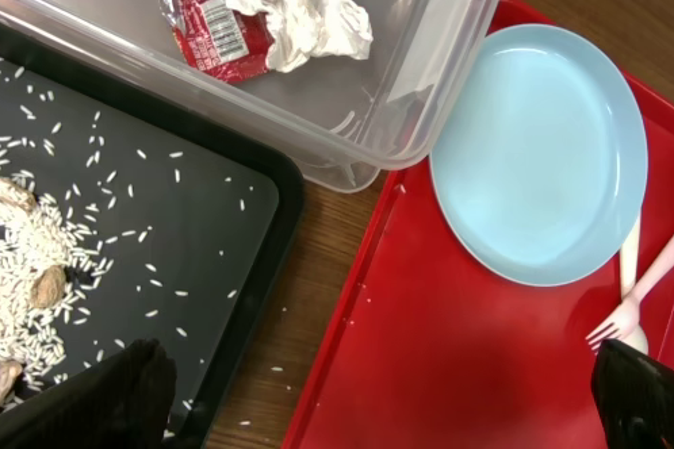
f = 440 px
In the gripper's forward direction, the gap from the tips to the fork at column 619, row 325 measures 185 millimeters.
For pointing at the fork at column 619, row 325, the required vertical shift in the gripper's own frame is down.
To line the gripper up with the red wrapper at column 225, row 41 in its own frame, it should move 88 millimeters left and 48 millimeters up.
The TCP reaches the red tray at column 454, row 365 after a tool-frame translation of 49 millimeters right, 162 millimeters down and 155 millimeters forward.
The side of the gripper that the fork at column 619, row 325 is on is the right.
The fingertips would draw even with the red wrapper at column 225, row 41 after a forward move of 189 millimeters.
